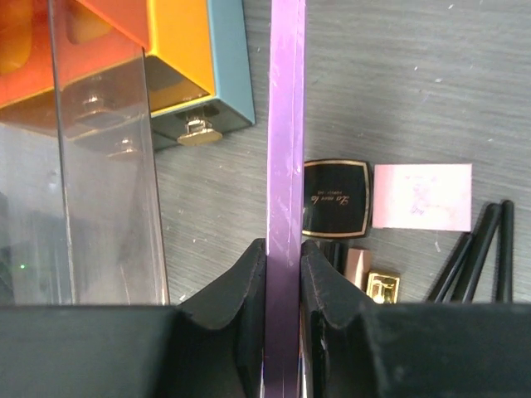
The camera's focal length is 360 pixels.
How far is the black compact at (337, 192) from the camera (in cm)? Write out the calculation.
True span ≈ 6.6 cm
Edges: (336, 238), (339, 159)
Span in the image = √((339 - 336)² + (238 - 159)²) = 79 px
Distance = focal length × true span / span in the image = 360 × 6.6 / 79 = 30.1 cm
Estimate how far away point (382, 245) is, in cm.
29.8
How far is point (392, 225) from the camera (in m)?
0.286
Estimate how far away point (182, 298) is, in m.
0.358
